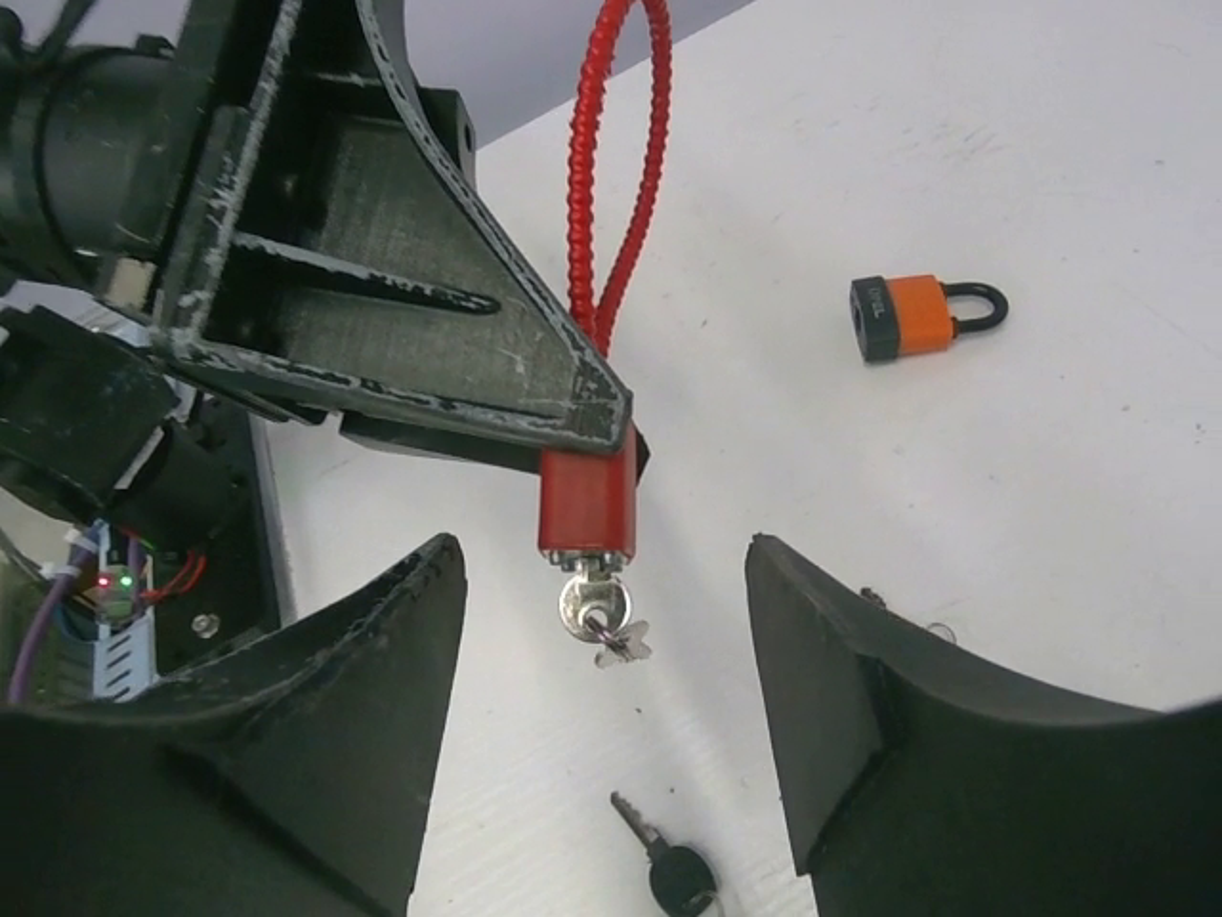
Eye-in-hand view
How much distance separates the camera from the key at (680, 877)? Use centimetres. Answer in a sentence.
In this image, the depth of the key at (680, 877) is roughly 26.9 centimetres.
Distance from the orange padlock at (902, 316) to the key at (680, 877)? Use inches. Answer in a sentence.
The 3D distance between the key at (680, 877) and the orange padlock at (902, 316) comes to 10.5 inches.
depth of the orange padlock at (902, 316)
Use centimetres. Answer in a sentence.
The distance between the lens and the orange padlock at (902, 316) is 36.1 centimetres.
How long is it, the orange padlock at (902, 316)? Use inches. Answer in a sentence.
The physical length of the orange padlock at (902, 316) comes to roughly 3.0 inches.
